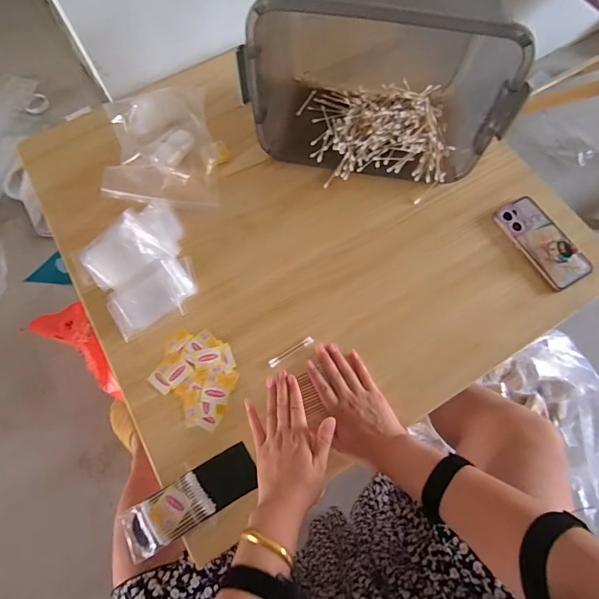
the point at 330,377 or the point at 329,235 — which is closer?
the point at 330,377

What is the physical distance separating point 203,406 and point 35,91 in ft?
5.115

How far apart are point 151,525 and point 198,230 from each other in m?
0.430

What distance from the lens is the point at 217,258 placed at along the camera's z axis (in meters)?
0.613

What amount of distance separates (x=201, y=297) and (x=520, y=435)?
49.0 cm

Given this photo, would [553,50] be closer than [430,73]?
No

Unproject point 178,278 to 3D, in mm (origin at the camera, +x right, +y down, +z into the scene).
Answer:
(-187, -33, 581)

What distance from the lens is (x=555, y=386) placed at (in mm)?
1001

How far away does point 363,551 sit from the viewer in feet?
2.046

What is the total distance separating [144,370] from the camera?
559 mm

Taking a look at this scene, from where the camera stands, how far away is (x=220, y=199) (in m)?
0.648

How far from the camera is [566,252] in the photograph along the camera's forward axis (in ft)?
1.943

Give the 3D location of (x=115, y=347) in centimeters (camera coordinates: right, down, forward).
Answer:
(-27.8, 7.2, 57.0)

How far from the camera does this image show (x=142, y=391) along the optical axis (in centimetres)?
54.9

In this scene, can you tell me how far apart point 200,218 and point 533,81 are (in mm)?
1590

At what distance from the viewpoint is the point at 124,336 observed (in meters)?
0.569

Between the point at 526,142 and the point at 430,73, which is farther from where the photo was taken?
the point at 526,142

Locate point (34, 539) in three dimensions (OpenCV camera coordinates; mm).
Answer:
(-768, 694, 1093)

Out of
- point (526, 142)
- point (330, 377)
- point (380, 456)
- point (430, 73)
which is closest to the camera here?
point (380, 456)

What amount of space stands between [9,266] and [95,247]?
0.836 m

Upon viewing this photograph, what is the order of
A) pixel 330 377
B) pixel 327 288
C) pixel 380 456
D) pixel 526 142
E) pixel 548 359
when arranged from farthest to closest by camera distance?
pixel 526 142, pixel 548 359, pixel 327 288, pixel 330 377, pixel 380 456

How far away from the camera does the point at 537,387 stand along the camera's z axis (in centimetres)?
97.2

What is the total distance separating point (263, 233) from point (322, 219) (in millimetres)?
103
